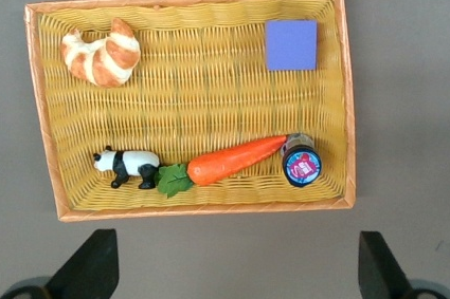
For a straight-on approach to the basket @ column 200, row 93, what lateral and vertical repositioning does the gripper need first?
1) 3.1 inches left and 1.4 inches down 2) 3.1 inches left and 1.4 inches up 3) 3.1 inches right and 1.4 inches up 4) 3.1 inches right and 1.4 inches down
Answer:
2)
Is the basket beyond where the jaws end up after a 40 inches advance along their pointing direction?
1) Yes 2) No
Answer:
2)
